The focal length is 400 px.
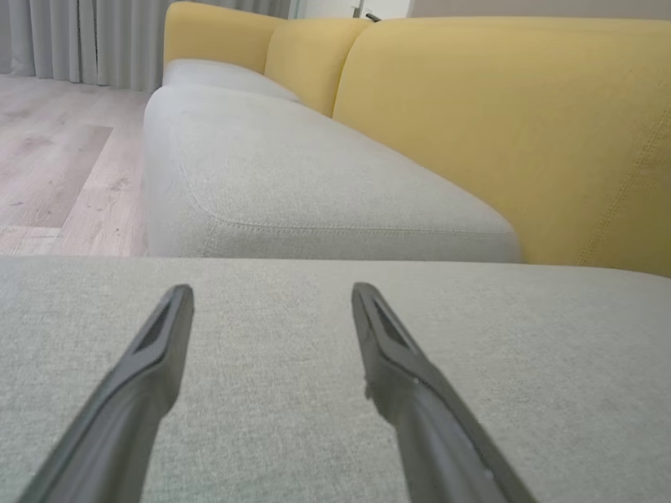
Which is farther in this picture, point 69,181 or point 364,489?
point 69,181

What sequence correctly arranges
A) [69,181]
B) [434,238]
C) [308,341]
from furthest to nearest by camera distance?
1. [69,181]
2. [434,238]
3. [308,341]

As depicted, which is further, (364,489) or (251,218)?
(251,218)

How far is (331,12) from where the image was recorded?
2.436 metres

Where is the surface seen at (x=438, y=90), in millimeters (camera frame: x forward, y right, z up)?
(995, 237, 379)

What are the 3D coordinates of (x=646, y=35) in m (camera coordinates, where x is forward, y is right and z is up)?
(0.634, 0.446, 0.312)

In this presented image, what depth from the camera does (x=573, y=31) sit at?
73.8cm

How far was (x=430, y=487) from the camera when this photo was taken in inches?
2.52

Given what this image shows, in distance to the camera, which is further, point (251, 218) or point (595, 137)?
point (595, 137)

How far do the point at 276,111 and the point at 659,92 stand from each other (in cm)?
75.7

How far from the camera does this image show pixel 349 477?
0.153 metres

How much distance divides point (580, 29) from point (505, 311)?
654 millimetres

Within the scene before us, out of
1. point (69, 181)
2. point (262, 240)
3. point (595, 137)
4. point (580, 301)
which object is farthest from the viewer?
point (69, 181)

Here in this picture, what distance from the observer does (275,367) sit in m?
0.197

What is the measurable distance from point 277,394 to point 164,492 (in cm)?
6.6

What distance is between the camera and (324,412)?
18.0 centimetres

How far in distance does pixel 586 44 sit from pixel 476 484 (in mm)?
831

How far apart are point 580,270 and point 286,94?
148.4 cm

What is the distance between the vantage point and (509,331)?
0.289m

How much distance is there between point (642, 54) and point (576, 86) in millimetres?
88

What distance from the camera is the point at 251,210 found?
0.486 m

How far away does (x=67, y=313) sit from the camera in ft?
0.648

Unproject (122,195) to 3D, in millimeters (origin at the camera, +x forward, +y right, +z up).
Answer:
(1225, -699, 189)
